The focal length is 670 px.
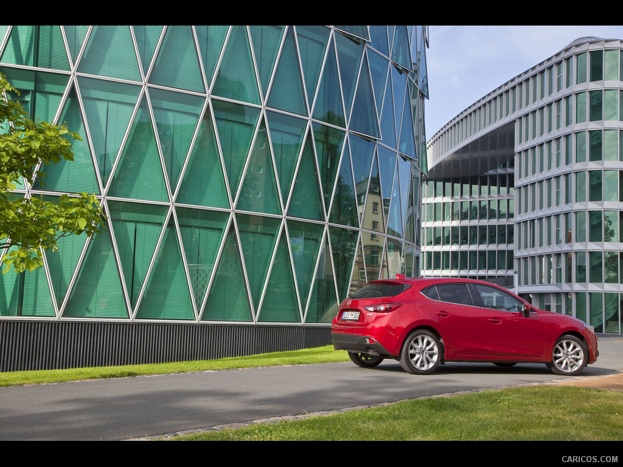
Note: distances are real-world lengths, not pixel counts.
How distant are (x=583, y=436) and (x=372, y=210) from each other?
16.1m

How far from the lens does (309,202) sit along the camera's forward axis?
18.8m

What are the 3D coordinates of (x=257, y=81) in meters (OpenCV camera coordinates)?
(-1.46, -4.08, 17.89)

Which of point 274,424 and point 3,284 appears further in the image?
point 3,284

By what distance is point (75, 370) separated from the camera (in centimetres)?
1244

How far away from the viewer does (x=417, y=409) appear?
6820mm

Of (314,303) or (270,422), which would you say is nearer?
(270,422)

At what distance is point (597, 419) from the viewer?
631 cm

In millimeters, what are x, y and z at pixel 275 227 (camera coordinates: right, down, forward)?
(-957, -155, 17891)

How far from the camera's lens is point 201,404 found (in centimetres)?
759

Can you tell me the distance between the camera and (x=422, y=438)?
539 centimetres

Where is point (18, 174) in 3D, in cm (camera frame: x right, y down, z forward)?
(-466, -94, 1059)

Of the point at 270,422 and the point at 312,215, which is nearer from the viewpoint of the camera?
the point at 270,422

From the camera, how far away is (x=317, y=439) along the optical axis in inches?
208

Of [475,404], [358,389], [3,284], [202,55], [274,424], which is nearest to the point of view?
[274,424]

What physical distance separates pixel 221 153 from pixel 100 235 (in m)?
3.68

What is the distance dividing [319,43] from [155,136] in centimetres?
632

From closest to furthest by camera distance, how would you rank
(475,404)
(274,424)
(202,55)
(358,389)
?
(274,424) < (475,404) < (358,389) < (202,55)

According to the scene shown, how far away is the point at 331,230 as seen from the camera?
19469 mm

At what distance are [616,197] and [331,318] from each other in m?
34.0

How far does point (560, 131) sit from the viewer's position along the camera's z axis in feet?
164

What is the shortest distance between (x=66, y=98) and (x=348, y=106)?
28.3ft

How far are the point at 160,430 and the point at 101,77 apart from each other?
1162 cm
